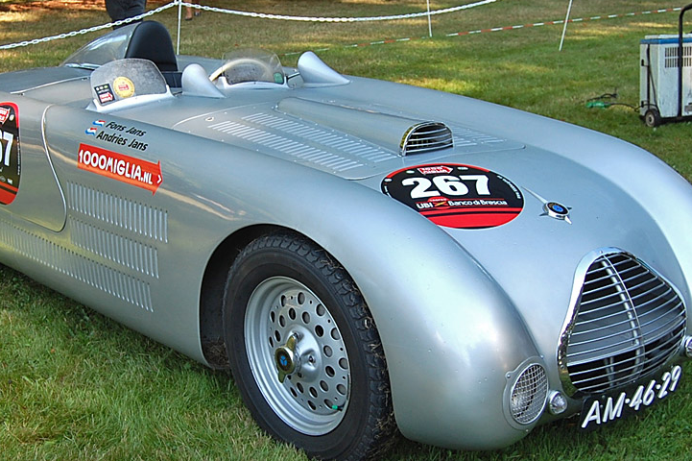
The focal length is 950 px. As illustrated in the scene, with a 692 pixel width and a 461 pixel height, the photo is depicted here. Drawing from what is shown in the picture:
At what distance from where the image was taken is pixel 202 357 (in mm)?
3347

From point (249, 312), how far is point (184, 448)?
0.49 m

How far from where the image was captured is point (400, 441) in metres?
3.14

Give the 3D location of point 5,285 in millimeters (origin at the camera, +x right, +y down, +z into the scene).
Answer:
(-1644, 267, 4523)

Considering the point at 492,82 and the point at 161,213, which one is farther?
the point at 492,82

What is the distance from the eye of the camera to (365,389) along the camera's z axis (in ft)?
9.13

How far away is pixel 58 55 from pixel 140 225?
9.72 m

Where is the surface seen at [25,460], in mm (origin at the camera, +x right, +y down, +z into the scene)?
(-1014, 728, 2976)

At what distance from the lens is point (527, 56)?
11901 millimetres

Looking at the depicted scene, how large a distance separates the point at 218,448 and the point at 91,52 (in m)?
2.61

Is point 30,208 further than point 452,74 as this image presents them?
No

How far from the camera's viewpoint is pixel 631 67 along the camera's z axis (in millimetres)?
10771

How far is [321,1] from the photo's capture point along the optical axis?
20035mm

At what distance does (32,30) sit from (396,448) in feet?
45.7

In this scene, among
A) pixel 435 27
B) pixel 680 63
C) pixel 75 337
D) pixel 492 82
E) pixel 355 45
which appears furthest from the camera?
pixel 435 27

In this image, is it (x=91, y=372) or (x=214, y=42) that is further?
(x=214, y=42)

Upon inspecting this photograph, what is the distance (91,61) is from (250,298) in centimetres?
232

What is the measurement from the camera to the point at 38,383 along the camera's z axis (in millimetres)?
3506

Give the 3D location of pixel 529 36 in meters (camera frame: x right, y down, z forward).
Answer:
(2.68, -2.85, 14.15)

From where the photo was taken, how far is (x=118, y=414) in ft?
10.8

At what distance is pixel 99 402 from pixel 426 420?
4.28 feet

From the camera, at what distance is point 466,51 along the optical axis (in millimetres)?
12634

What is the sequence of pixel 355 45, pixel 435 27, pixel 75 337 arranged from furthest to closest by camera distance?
pixel 435 27 > pixel 355 45 > pixel 75 337
